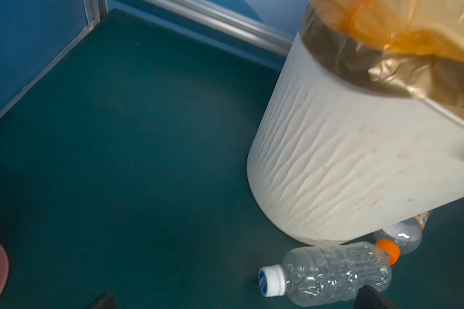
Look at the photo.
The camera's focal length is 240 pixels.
gripper opening for the white cap (centimetres): 3.0
lens-to-white cap distance (centimetres): 26.6
